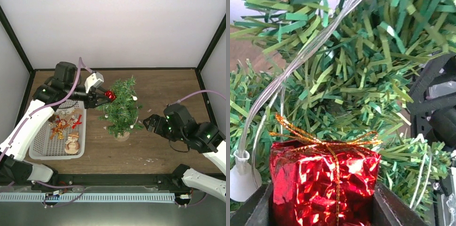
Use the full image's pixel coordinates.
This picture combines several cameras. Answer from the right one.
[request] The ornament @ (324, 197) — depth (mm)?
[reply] Roughly 78 millimetres.
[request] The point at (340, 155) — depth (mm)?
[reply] Roughly 83 millimetres.
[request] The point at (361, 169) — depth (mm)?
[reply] Roughly 84 millimetres.
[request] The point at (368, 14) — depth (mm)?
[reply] Roughly 83 millimetres.
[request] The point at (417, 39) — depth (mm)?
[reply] Roughly 90 millimetres.
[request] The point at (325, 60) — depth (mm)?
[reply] Roughly 95 millimetres.
